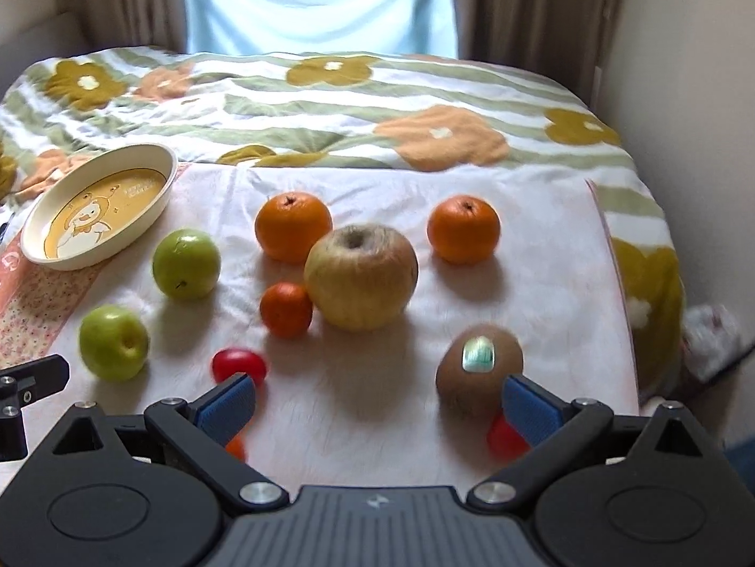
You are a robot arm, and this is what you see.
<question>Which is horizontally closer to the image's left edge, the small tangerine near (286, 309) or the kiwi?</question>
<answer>the small tangerine</answer>
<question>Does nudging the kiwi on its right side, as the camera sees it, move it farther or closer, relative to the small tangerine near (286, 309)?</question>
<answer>closer</answer>
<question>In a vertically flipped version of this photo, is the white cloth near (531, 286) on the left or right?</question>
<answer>right</answer>
